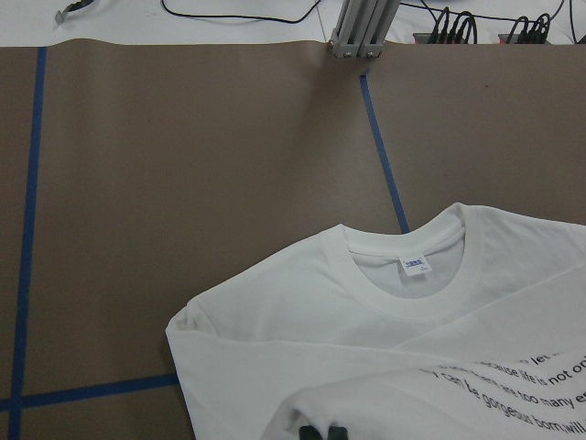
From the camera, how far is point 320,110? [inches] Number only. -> 21.4
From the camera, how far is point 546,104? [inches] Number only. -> 24.0
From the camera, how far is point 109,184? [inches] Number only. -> 18.1
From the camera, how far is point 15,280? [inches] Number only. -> 16.0
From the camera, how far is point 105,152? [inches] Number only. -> 18.6
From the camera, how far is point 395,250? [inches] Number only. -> 18.8
